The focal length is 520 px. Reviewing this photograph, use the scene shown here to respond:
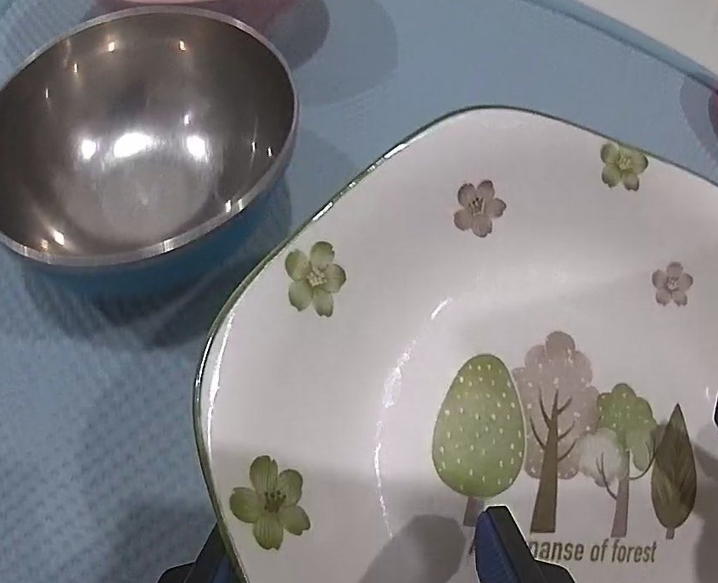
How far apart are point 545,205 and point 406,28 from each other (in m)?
0.200

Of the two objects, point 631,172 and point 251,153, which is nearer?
point 631,172

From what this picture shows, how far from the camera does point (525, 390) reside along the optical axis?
12.5cm

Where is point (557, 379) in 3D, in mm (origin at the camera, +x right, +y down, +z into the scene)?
(51, 22, 127)

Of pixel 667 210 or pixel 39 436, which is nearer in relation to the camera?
pixel 667 210

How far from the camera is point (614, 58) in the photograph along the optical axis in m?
0.319

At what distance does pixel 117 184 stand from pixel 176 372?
0.076m

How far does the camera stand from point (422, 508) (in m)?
0.114

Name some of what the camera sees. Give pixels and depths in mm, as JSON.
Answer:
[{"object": "blue mat", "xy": [14, 430], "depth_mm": 161}]

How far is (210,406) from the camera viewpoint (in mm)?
92

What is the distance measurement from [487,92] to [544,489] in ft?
0.719

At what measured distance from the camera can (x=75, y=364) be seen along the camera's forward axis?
0.574 feet

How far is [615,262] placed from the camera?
0.131 m

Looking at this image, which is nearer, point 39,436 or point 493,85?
point 39,436

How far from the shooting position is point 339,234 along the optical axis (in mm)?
109

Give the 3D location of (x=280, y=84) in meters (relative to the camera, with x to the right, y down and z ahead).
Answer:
(-0.025, -0.069, 0.163)

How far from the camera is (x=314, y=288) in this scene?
0.352ft

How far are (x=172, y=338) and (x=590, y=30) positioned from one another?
346mm
